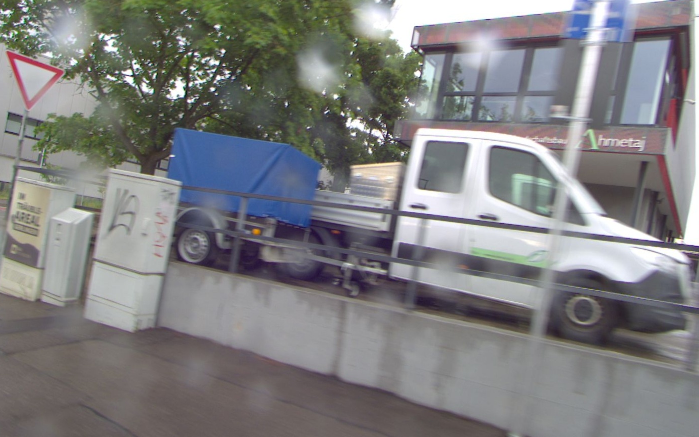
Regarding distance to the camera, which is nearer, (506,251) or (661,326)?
(661,326)

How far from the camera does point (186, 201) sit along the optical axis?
6.06 meters

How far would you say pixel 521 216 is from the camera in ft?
19.5

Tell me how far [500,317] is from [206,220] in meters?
4.07

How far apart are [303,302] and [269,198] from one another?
1581 mm

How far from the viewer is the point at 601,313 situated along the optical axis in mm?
5542

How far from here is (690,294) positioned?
18.2ft

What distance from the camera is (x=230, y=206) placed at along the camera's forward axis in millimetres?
5868

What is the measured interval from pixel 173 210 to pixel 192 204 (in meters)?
0.83

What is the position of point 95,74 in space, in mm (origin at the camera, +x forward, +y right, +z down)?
(10644, -5580, -3023)

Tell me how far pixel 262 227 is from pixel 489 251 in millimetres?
2713

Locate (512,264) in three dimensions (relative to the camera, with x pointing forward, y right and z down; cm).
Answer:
(590, 188, 52)

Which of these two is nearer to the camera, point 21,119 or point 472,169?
point 472,169

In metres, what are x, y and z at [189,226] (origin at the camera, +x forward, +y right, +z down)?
(5.78, -1.90, 0.09)

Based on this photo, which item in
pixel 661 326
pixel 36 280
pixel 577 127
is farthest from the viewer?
pixel 36 280

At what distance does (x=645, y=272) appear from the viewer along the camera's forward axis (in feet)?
17.6

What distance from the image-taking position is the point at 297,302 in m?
4.63

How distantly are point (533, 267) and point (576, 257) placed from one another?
458 millimetres

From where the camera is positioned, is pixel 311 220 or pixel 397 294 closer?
pixel 311 220

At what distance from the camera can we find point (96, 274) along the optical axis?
17.3 feet

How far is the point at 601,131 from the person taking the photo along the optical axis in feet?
12.4

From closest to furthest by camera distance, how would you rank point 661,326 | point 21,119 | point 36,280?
1. point 661,326
2. point 36,280
3. point 21,119

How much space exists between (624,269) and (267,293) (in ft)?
12.3
